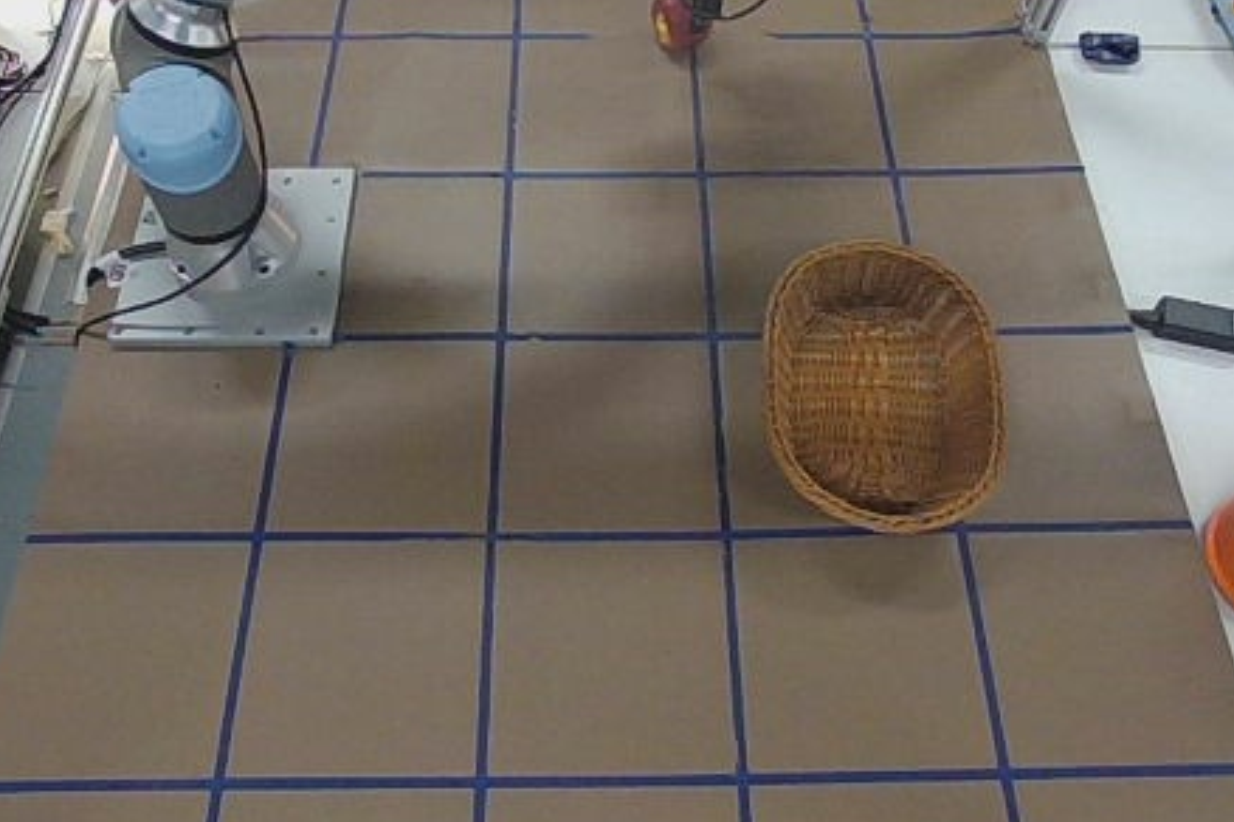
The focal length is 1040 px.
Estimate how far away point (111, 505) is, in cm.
108.2
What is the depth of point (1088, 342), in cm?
117.2
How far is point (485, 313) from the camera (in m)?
1.195
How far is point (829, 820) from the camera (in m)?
0.929
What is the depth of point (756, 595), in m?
1.030
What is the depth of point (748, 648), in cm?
100.5
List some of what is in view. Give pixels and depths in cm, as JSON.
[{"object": "woven wicker basket", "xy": [886, 387], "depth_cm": 112.4}, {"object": "black power adapter", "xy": [1170, 316], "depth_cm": 126.4}]
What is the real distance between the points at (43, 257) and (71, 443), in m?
1.336
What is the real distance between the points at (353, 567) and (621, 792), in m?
0.344
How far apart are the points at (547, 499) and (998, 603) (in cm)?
46.2
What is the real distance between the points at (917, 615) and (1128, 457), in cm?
29.8
